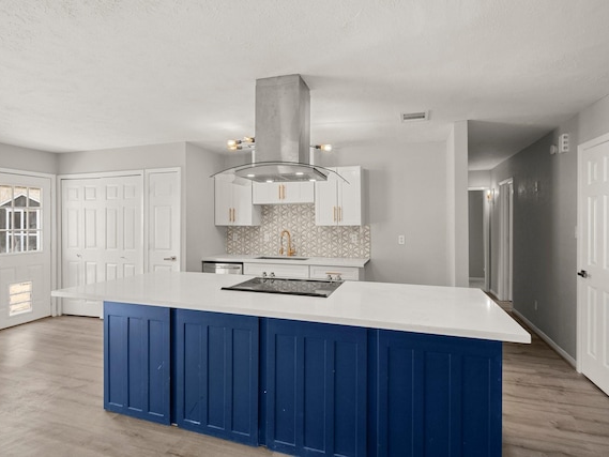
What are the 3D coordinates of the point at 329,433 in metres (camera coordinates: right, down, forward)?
(0.14, 1.16, 2.09)

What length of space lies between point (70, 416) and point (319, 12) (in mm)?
3067

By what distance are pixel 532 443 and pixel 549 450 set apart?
9 centimetres

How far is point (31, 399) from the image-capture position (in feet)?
9.25

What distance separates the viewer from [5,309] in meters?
4.66

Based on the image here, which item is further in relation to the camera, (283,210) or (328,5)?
(283,210)

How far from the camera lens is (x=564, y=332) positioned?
3916 mm

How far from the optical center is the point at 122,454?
86.3 inches

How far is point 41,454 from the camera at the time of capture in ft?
7.11

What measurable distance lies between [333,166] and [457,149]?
5.63ft

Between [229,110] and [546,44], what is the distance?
244 cm

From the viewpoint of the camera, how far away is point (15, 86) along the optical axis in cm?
277

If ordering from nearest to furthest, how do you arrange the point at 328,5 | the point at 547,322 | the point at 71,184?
the point at 328,5
the point at 547,322
the point at 71,184

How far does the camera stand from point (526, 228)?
17.1 feet

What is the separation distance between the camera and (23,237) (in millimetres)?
4881

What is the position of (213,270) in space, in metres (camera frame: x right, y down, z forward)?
(-1.22, 0.56, 4.92)

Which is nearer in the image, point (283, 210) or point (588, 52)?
point (588, 52)

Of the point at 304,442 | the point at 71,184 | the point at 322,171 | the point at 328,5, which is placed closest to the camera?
the point at 328,5

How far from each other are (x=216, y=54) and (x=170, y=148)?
2745mm

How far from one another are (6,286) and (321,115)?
4548 millimetres

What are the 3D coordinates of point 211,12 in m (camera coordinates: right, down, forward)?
(-0.47, -1.08, 1.84)

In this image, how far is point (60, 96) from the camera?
119 inches

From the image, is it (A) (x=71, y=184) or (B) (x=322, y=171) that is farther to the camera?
(A) (x=71, y=184)
